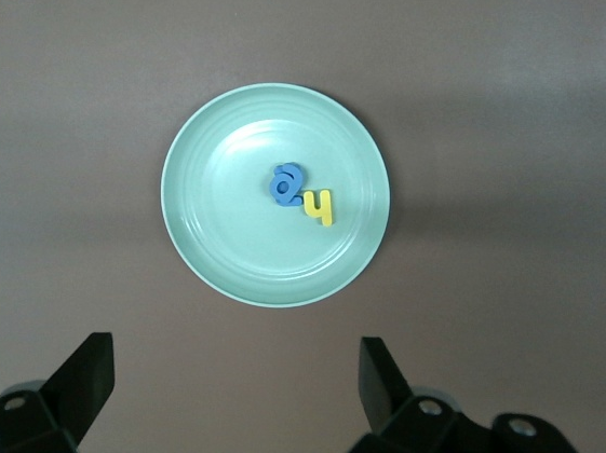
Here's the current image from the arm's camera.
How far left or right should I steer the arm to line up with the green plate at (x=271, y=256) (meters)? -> 0.017 right
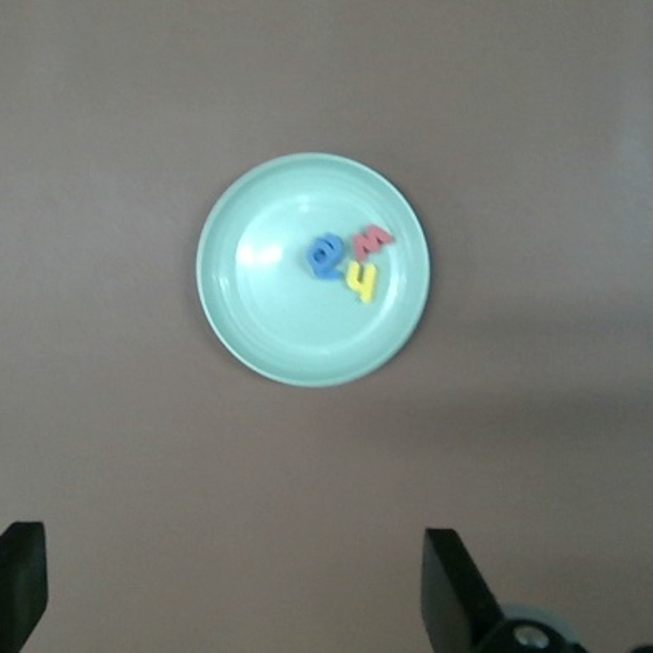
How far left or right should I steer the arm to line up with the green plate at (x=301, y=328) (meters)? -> 0.032 right
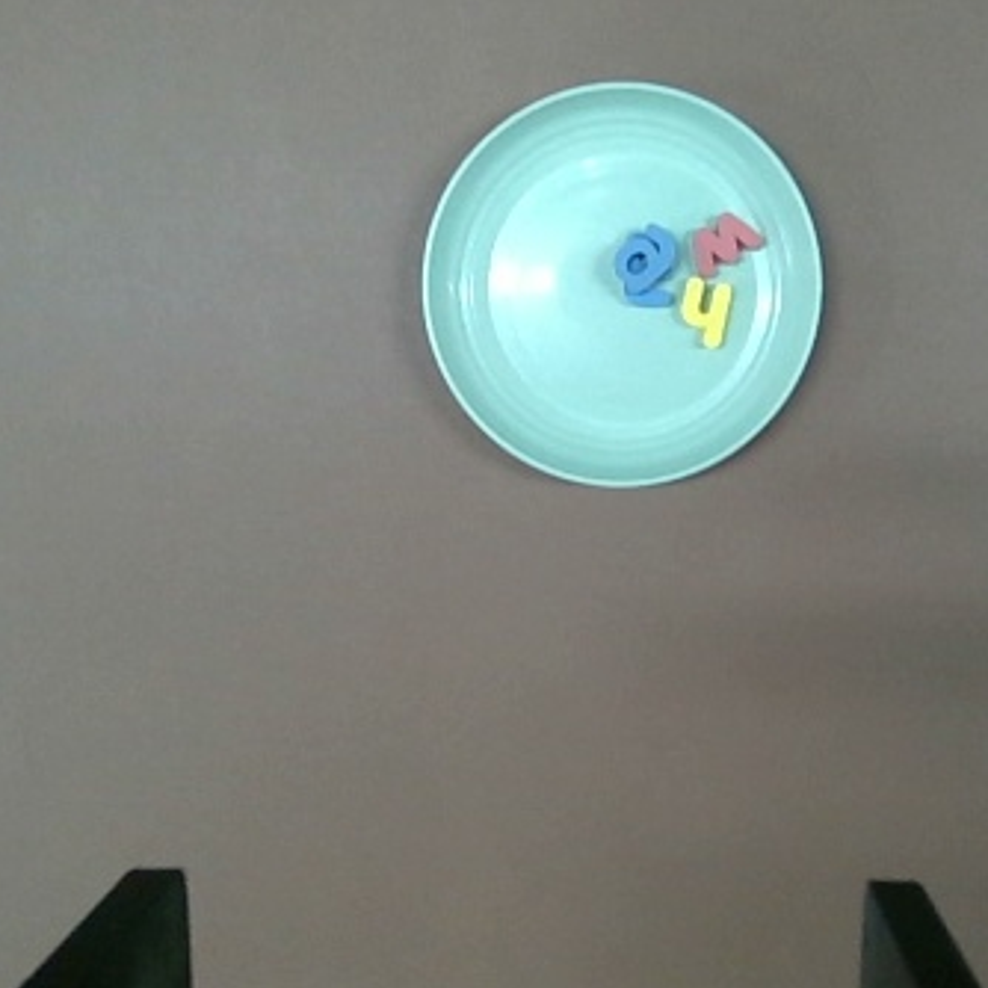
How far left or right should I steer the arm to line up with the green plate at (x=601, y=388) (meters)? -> 0.010 right
